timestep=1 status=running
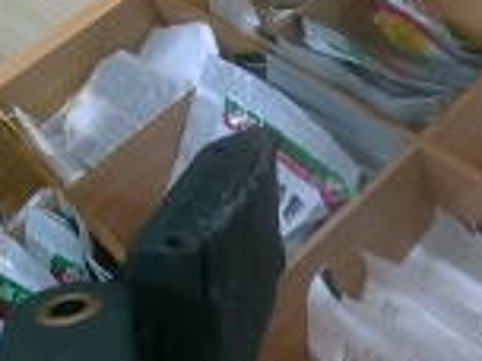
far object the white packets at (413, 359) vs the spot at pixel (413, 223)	The spot at pixel (413, 223)
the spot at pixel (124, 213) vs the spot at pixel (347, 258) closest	The spot at pixel (347, 258)
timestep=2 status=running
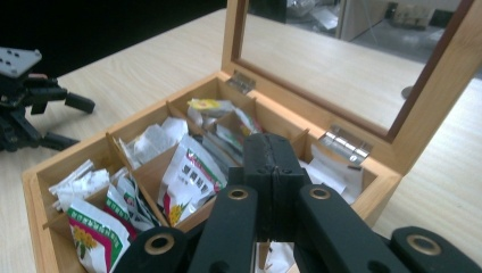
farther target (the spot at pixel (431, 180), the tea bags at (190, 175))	The spot at pixel (431, 180)
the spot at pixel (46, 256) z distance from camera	0.166m
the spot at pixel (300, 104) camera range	0.230m
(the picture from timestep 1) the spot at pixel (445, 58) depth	0.208m
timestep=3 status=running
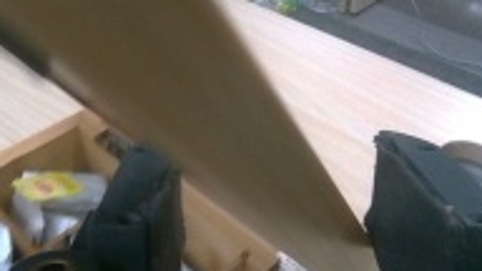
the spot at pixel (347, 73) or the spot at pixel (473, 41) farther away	The spot at pixel (473, 41)
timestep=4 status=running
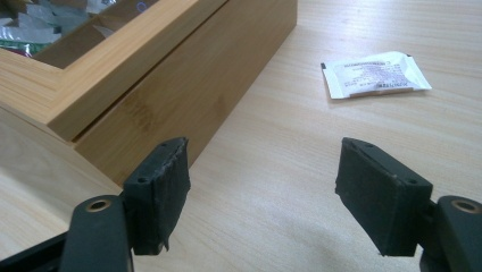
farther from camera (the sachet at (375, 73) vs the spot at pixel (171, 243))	The sachet at (375, 73)
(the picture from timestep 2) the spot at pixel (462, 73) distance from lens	0.140m
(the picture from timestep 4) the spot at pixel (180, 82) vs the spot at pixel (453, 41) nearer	The spot at pixel (180, 82)
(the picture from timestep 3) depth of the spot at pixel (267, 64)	0.511m
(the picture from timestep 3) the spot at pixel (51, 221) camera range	0.282m
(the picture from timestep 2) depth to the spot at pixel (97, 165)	0.255m
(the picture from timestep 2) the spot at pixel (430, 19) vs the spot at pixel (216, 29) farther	The spot at pixel (216, 29)
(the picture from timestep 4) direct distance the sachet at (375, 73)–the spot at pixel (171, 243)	0.188m
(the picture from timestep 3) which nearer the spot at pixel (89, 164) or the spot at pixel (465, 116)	The spot at pixel (89, 164)
